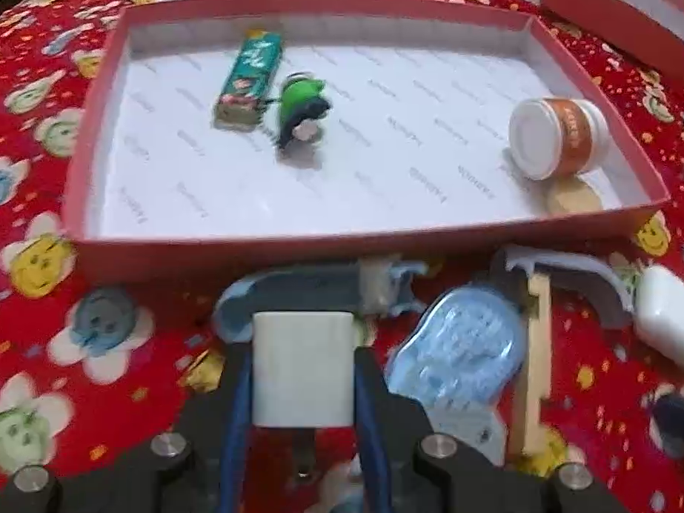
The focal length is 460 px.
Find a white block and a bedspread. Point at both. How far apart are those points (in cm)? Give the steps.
White block: at (301, 349), depth ≈ 11.1 cm
Bedspread: at (25, 362), depth ≈ 14.8 cm
Offset in the image plane ≈ 10.7 cm
Depth offset = 14.8 - 11.1 = 3.7 cm
Straight-line distance = √(offset in the image plane² + depth offset²) = √(10.7² + 3.7²) = 11.3 cm
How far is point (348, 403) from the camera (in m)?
0.11
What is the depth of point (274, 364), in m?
0.11
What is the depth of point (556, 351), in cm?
16.4
